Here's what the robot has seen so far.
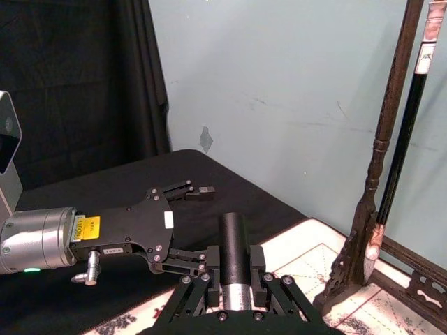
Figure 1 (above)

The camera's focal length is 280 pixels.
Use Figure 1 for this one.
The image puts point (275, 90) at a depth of 50.1 cm.
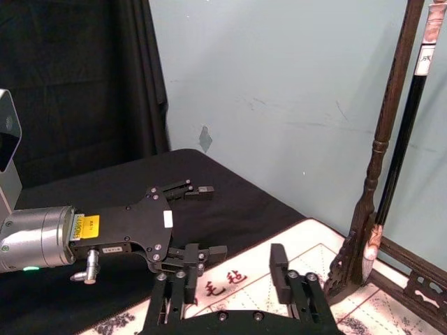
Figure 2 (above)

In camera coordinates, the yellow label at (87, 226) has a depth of 26.8 cm.
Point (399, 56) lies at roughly 22.5 cm from the camera.
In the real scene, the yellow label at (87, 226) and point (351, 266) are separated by 29.0 cm, point to point.
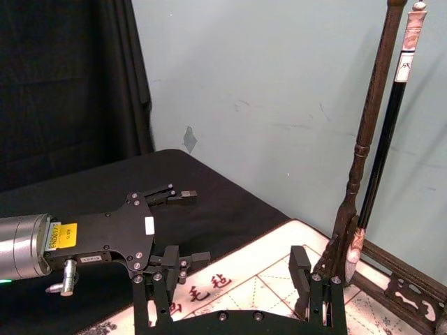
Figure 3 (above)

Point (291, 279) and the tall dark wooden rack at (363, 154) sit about 20.0 cm from each other.
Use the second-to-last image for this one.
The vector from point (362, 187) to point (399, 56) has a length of 22.2 cm.
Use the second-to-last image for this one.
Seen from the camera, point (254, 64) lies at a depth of 53.1 cm.
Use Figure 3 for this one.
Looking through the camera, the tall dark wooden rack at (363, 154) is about 26.6 cm away.
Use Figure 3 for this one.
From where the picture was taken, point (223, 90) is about 57.9 cm away.
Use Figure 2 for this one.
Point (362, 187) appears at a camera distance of 40.2 cm.
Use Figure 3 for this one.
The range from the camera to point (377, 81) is 23.2 cm.
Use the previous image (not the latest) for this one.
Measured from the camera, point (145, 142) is 94.3 cm away.
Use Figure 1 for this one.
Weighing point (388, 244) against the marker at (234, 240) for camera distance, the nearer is the marker at (234, 240).
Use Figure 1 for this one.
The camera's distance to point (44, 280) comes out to 37.8 cm.
